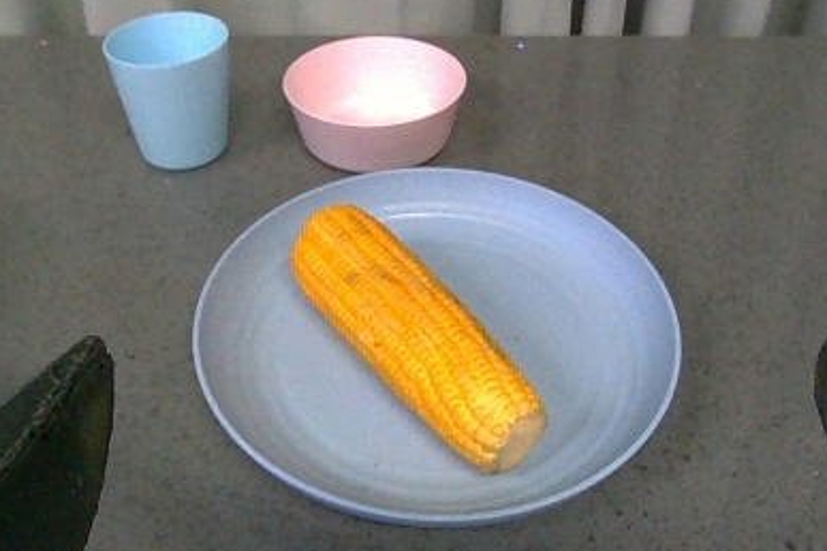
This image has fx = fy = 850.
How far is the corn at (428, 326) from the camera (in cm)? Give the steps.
Physical size ≈ 4.7 cm
Opposite edges: (379, 372), (458, 300)
Size in the image = √((458 - 379)² + (372 - 300)²) = 107 px
Distance from the camera = focal length × physical size / size in the image = 850 × 4.7 / 107 = 37.3 cm
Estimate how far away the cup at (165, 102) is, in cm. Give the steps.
Physical size ≈ 10.1 cm
Opposite edges: (165, 13), (165, 167)
Size in the image = 167 - 13 = 154 px
Distance from the camera = focal length × physical size / size in the image = 850 × 10.1 / 154 = 55.7 cm
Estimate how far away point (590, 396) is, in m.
0.386
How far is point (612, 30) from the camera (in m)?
0.717
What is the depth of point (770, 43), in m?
0.706
